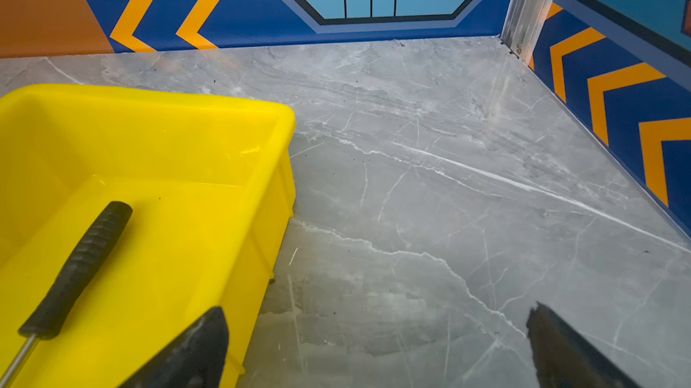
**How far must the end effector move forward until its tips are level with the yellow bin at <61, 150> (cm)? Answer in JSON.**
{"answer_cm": 12.3}

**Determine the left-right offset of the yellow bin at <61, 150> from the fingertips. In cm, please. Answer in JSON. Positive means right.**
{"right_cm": -22.1}

